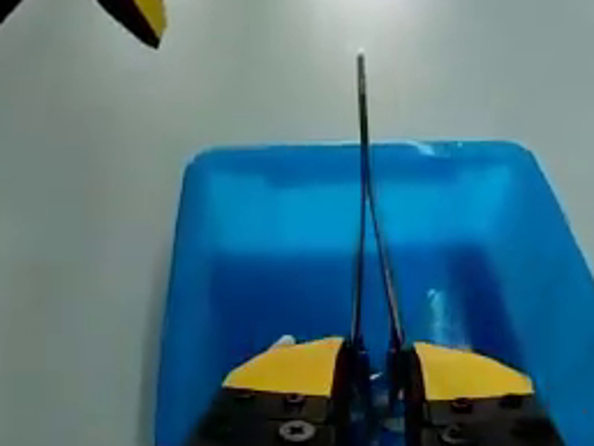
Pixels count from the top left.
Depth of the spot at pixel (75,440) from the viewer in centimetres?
15.0
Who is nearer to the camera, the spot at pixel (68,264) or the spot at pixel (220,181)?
spot at pixel (220,181)
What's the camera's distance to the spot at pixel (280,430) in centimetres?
7.7
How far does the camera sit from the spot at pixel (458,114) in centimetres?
25.7
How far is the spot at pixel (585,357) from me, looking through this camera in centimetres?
12.3
